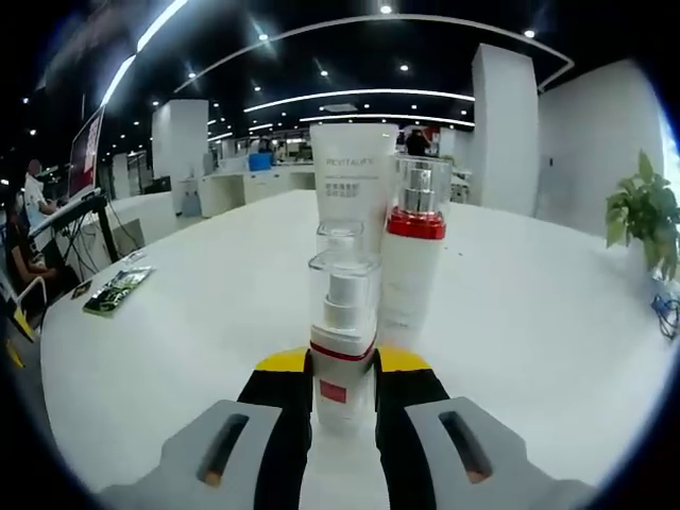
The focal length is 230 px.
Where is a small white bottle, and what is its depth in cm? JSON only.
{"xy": [417, 220], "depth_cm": 12.5}
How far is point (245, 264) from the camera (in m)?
0.345
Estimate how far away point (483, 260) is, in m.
0.349
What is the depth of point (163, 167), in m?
3.089
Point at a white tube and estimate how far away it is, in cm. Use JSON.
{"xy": [353, 153], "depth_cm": 13.5}
